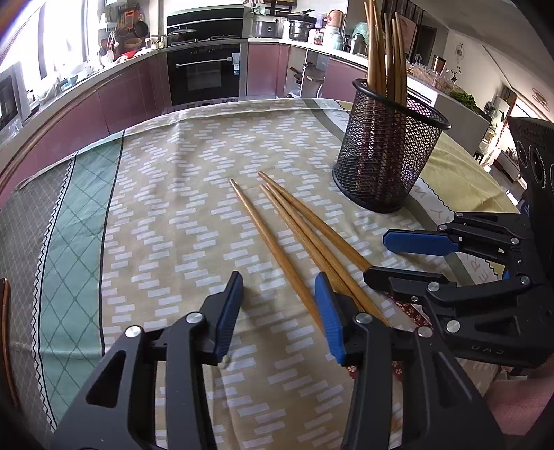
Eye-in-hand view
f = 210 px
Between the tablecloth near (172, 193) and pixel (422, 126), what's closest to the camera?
pixel (422, 126)
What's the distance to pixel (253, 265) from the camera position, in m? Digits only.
0.136
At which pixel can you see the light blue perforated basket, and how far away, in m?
No light blue perforated basket in this image
